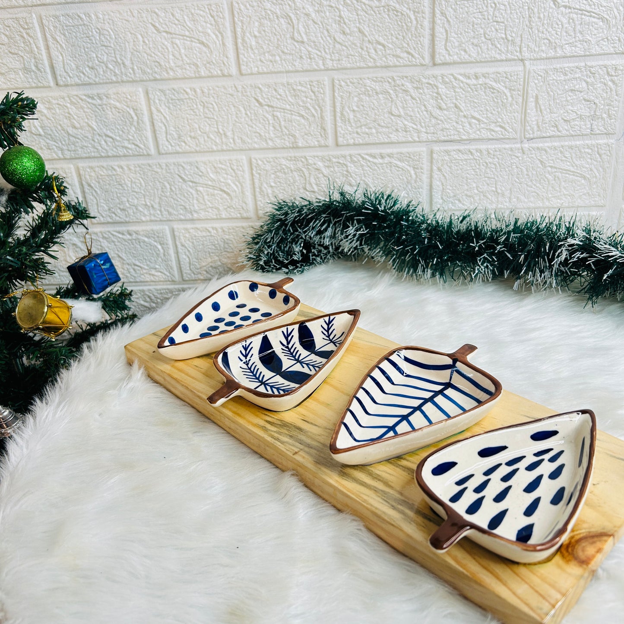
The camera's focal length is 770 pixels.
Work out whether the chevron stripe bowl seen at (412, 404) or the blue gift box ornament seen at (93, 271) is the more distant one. That would be the blue gift box ornament.
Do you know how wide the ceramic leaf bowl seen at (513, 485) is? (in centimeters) Probably around 10.3 cm.
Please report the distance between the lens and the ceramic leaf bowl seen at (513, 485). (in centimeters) Roughly 48.0 cm from the viewpoint.
